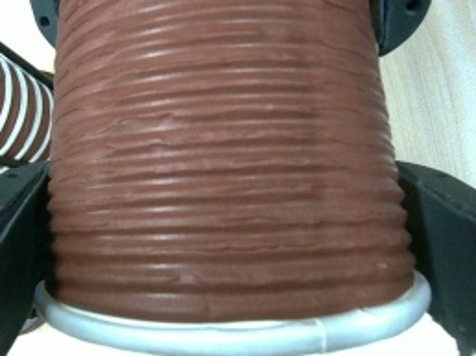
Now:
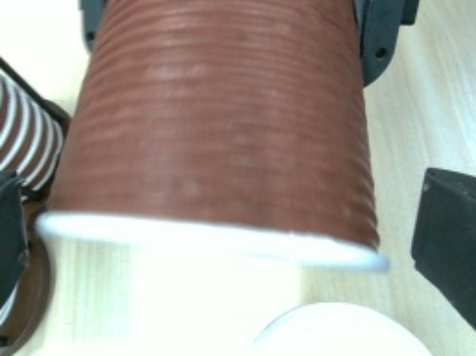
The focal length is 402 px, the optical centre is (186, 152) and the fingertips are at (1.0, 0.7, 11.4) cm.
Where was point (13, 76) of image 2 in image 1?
[5, 52]
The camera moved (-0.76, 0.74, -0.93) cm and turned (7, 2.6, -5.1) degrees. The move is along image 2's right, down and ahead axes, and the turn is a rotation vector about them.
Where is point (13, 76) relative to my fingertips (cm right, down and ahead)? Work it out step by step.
Same point in image 1: (5, 52)
Lens distortion: small
With the camera's turn undone = (5, 52) rotated by (-7, -2.6, 5.1) degrees = (-5, 85)
Parallax in x = -5 − 13 = -18 px
Pixels from centre = -5 − 186 = -191 px
Depth = (focal length × move right − pixels from centre × move ahead) ÷ parallax = (402 × (-0.76) − (-191) × (-0.93)) ÷ (-18) = (-305.52 − 177.63) ÷ (-18) = -483.15 ÷ (-18) = 26.8 cm
Right of the camera = (x − centre x) × depth ÷ focal length = (13 − 186) × 26.8 ÷ 402 = -11.5 cm
Down from the camera = (y − centre y) × depth ÷ focal length = (76 − 152) × 26.8 ÷ 402 = -5.1 cm
Offset = (right, down, depth) − fingertips = (-11.5, -5.1, 26.8) − (1.0, 0.7, 11.4) = (-12.5, -5.8, 15.4) cm
Between the fingers? no
